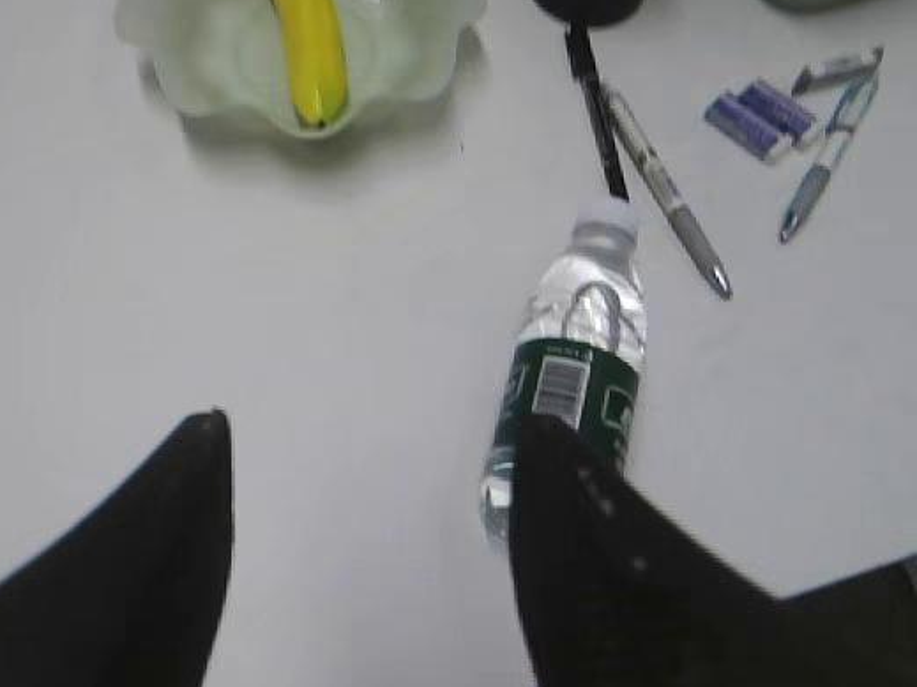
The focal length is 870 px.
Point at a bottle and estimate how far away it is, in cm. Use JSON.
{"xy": [582, 345], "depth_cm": 39.7}
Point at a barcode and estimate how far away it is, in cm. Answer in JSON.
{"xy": [560, 384], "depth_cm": 38.7}
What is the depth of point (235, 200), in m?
0.50
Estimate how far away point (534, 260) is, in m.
0.48
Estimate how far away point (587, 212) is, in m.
0.46
